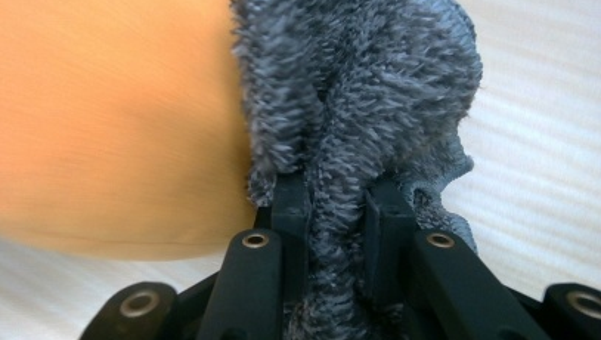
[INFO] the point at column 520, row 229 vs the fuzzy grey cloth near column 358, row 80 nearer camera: the fuzzy grey cloth near column 358, row 80
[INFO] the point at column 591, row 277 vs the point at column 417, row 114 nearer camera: the point at column 417, row 114
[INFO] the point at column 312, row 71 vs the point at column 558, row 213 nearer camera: the point at column 312, row 71
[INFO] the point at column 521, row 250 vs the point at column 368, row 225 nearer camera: the point at column 368, row 225
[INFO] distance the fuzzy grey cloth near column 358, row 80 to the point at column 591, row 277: 6 inches
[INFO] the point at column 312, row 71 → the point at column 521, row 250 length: 5 inches
